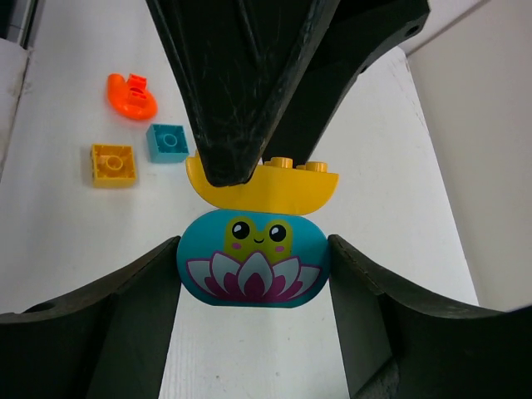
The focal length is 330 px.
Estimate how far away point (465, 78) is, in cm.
69.3
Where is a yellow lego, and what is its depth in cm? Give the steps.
Location: (113, 161)
Edges: (113, 145), (113, 187)
Apparent span = 187 - 145 = 42 px
True span ≈ 3.6 cm
Depth = focal length · true span / apparent span = 330 · 3.6 / 42 = 28.3 cm
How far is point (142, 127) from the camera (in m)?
0.322
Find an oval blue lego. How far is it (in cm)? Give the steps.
Location: (238, 258)
Edges: (177, 256), (329, 261)
Apparent span = √((329 - 177)² + (261 - 256)²) = 152 px
True span ≈ 6.1 cm
Depth = focal length · true span / apparent span = 330 · 6.1 / 152 = 13.2 cm
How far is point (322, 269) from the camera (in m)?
0.135
